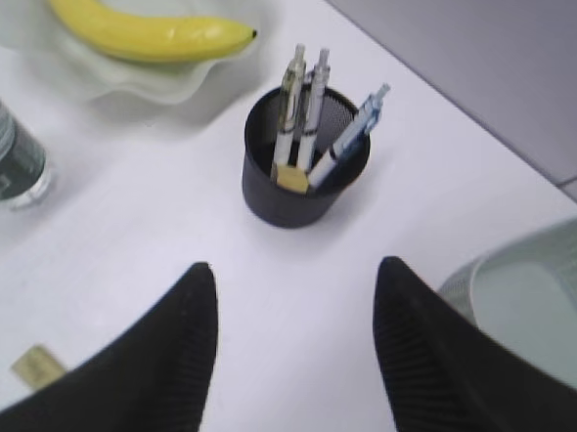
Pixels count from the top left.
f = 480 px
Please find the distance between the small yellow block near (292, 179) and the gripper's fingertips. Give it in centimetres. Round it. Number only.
23
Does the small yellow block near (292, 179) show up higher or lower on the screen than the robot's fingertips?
higher
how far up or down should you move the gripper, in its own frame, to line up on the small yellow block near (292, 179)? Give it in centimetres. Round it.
6 down
